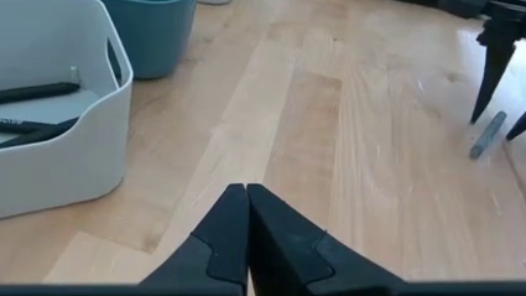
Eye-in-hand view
**Question:** is the teal bin at pixel x=156, y=21 on the right or left of the robot hand in this shot?
**Answer:** left

**Question:** Should the gripper move up or down in the image if it needs to get closer to the teal bin at pixel x=156, y=21?
**Answer:** up

**Question:** Along the gripper's pointing axis, does a displacement of 10 cm leave the fingertips short of the plane level with the teal bin at pixel x=156, y=21?
**Answer:** yes

